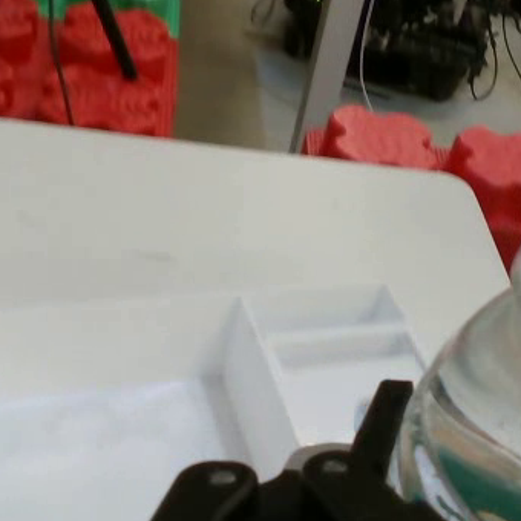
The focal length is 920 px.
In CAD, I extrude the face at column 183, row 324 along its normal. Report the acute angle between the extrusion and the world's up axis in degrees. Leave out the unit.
90

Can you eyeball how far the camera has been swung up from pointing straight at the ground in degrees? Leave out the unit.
50

